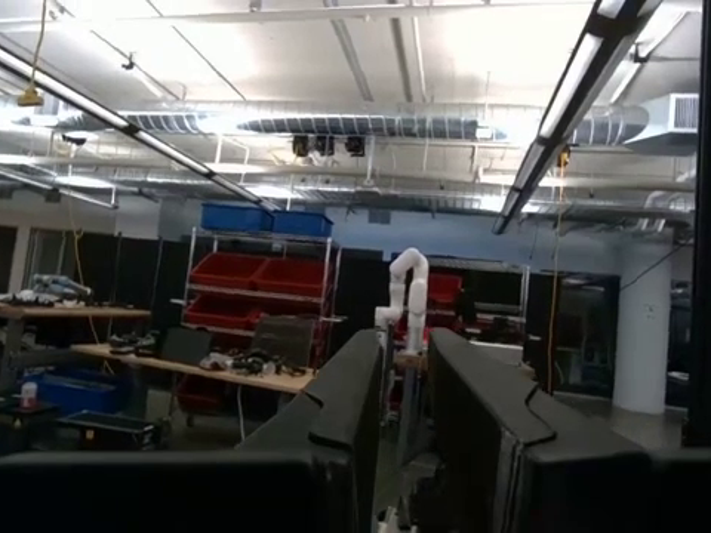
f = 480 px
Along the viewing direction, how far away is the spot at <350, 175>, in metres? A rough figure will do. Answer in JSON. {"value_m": 4.91}
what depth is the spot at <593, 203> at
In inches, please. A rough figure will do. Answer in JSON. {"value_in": 181}
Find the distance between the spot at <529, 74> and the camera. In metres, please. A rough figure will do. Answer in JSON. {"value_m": 3.43}
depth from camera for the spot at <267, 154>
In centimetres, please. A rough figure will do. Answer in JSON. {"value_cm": 494}
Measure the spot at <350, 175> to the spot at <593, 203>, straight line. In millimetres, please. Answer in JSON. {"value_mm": 2386}
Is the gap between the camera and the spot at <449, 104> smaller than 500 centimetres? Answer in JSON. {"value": true}
